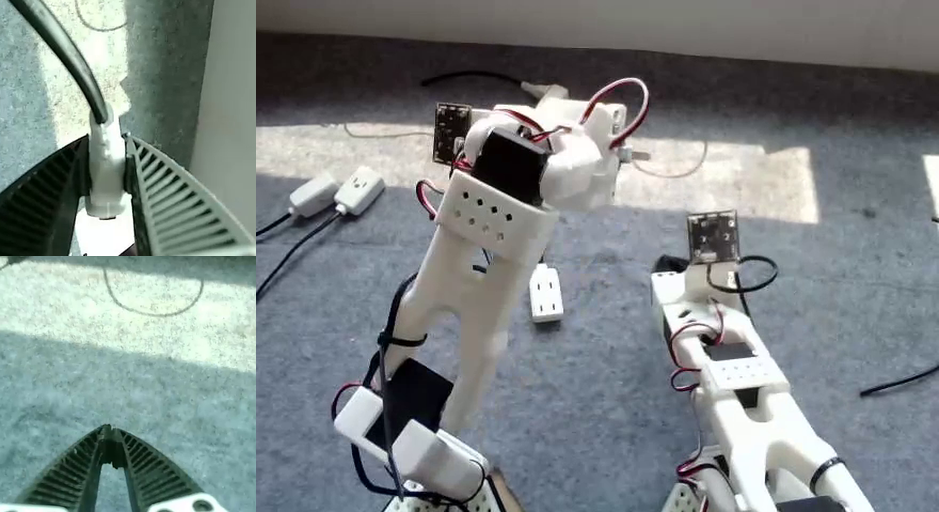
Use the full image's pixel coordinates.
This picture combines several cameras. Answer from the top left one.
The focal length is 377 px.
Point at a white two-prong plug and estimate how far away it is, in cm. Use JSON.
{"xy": [104, 162], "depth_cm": 11.7}
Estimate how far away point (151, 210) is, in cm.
9.2
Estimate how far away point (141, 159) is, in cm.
11.3
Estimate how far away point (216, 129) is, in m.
0.558
